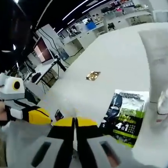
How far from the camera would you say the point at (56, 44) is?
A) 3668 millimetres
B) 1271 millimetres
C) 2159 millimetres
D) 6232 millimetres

A) 3668 millimetres

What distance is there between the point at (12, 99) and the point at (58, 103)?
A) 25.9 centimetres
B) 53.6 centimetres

A) 25.9 centimetres

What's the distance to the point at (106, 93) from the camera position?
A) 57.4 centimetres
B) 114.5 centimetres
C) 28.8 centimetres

C) 28.8 centimetres

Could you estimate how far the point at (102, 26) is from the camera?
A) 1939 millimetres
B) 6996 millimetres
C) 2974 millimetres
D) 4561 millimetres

A) 1939 millimetres

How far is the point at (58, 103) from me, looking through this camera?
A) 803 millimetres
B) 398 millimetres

B) 398 millimetres

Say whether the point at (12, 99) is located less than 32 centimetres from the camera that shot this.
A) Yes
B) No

A) Yes

